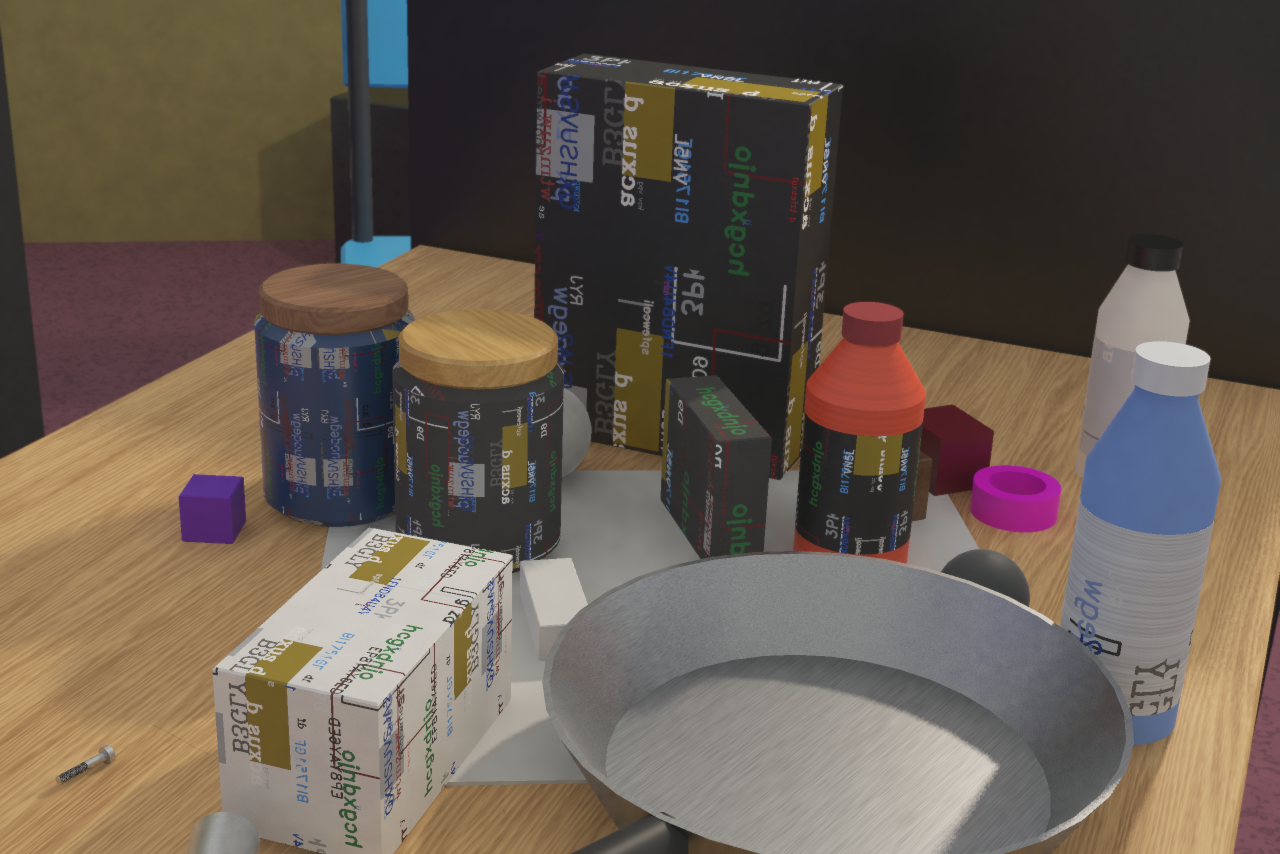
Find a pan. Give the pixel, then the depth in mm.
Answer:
[832, 711], 758 mm

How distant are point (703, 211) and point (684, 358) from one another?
0.089m

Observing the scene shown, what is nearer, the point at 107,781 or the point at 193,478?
the point at 107,781

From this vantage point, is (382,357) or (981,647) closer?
(981,647)

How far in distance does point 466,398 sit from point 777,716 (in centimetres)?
21.6

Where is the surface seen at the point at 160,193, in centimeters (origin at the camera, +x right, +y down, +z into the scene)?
(-106.4, -51.8, 377.6)

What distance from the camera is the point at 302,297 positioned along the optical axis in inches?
34.60

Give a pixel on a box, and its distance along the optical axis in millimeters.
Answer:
(714, 467), 861 millimeters

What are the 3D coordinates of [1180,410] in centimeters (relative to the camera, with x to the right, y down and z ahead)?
(22.3, -0.7, 70.2)

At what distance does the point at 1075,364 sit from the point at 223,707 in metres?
0.735

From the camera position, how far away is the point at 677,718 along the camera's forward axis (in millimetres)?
748

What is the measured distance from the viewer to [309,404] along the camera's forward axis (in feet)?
2.892

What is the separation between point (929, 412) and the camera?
100.2cm

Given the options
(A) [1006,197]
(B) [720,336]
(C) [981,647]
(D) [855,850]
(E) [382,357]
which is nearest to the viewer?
(D) [855,850]

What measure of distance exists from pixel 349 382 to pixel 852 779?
1.109 ft

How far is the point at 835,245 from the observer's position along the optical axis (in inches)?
49.60

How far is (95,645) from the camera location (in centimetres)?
79.7

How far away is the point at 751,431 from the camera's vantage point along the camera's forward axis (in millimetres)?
868

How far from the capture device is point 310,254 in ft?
12.369
